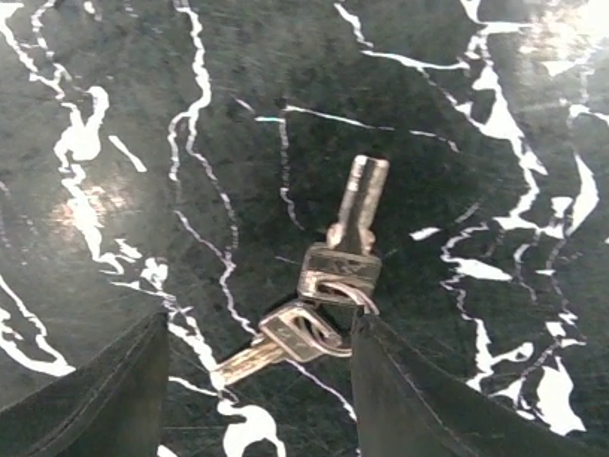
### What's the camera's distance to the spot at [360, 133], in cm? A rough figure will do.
15 cm

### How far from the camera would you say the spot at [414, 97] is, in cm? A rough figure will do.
14 cm

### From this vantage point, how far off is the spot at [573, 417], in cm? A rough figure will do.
17 cm

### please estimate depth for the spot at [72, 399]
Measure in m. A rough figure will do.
0.09 m

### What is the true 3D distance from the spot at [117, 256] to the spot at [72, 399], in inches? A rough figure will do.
3 in

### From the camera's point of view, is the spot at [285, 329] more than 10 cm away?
yes

